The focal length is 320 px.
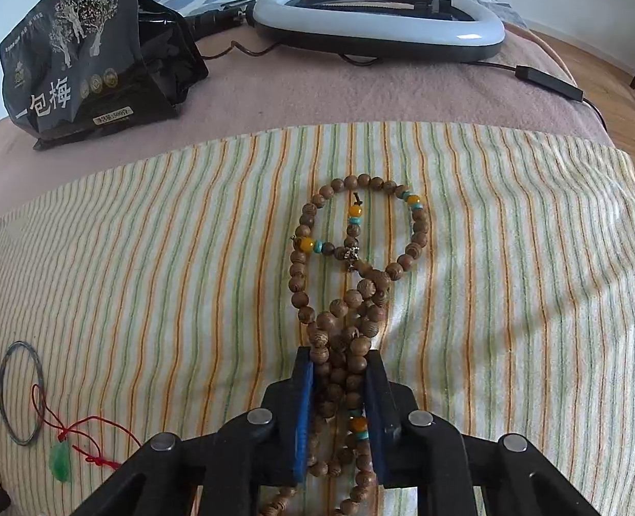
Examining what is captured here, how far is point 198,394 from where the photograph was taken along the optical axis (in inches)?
4.56

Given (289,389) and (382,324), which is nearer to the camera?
(289,389)

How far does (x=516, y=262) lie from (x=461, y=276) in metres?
0.03

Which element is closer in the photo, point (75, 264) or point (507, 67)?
point (75, 264)

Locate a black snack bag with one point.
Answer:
(90,58)

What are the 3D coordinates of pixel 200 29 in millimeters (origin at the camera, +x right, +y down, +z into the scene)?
(-135, -260, 271)

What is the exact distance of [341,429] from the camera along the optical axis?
10.5 centimetres

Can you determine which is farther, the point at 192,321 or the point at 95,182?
the point at 95,182

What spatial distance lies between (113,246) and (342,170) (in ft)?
0.45

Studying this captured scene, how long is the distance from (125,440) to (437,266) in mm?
165

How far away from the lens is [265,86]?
20.8 centimetres

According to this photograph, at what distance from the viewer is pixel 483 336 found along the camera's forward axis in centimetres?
11.3

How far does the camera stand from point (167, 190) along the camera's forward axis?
16.7 cm

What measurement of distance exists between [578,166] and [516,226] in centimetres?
8.5

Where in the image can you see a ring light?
[377, 20]

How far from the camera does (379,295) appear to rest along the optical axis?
0.12 meters

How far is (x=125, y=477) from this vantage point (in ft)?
0.16

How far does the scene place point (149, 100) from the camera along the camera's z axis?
0.19 meters

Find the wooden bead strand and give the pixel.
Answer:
[357, 279]

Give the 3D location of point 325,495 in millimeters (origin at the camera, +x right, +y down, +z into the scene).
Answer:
(2, 89, 95)
